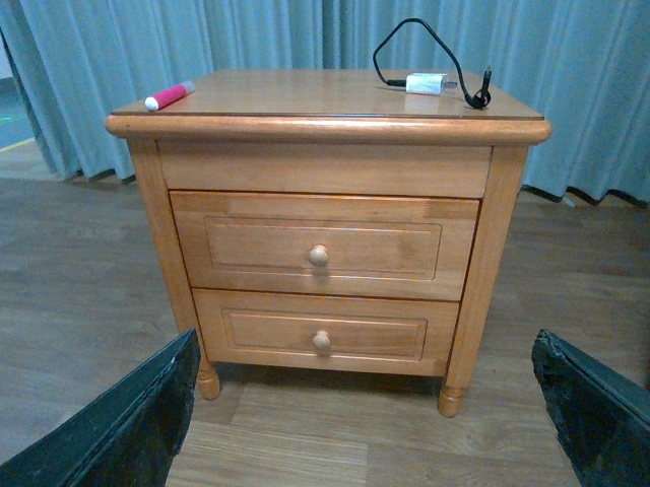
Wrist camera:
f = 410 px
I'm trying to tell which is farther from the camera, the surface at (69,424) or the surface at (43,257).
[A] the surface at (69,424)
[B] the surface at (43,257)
B
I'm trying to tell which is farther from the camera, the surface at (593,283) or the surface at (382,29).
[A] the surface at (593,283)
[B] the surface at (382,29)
B
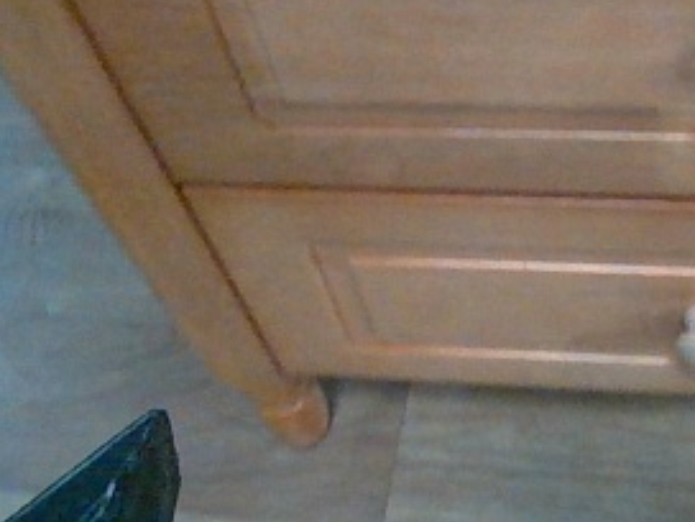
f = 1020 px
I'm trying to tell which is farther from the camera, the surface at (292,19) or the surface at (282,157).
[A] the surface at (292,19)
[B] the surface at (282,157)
B
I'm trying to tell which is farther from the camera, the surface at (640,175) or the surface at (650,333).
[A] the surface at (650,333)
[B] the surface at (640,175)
A
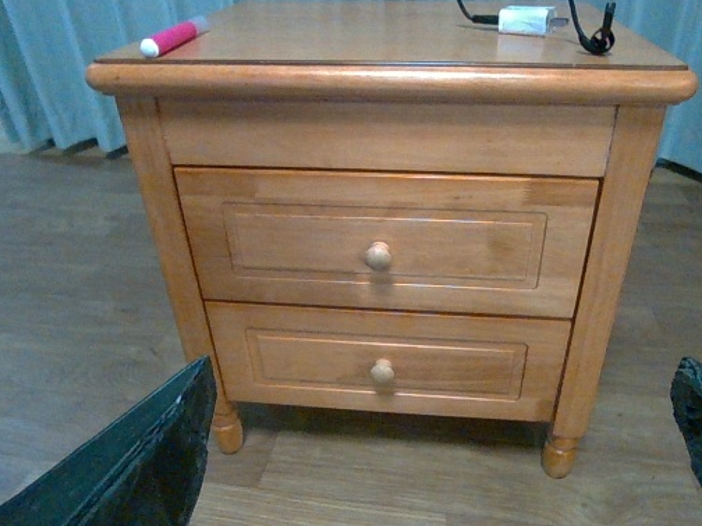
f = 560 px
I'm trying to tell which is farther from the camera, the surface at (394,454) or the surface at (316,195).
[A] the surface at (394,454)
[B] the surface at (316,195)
A
